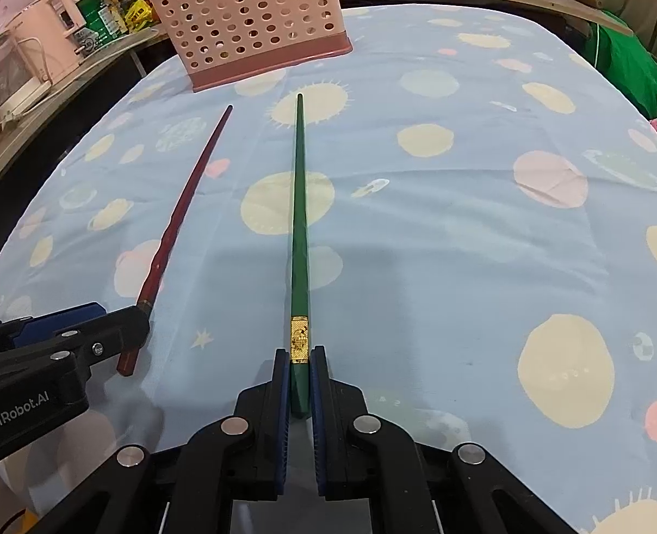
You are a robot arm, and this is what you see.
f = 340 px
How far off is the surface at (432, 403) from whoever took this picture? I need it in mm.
110 millimetres
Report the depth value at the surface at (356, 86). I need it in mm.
247 millimetres
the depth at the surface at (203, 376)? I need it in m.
0.132 metres
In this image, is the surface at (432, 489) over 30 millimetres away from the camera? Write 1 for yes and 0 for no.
1
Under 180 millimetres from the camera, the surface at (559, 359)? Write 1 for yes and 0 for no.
1
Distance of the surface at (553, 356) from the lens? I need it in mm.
108 millimetres
